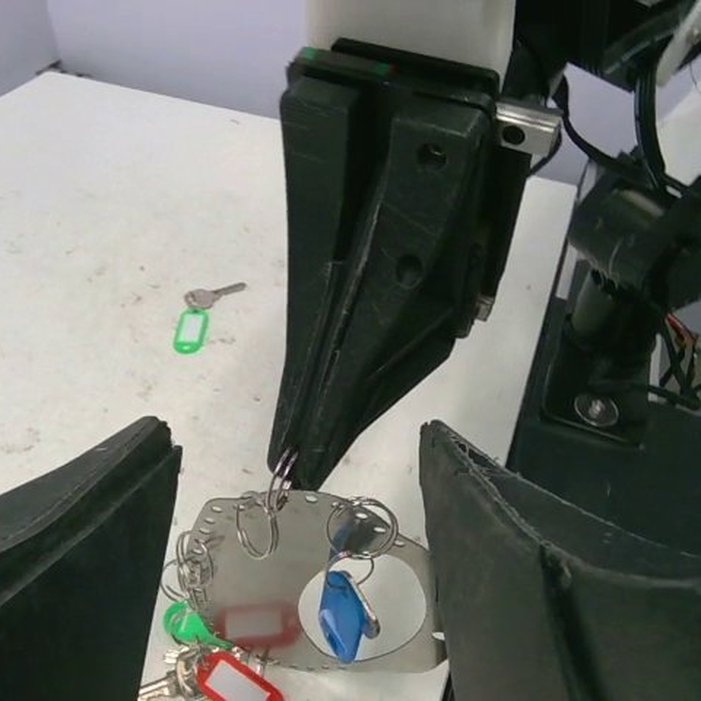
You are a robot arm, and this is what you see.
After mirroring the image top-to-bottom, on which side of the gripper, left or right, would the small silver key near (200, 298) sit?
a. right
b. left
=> b. left
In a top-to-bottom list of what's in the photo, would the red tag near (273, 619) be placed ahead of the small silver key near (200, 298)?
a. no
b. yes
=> a. no
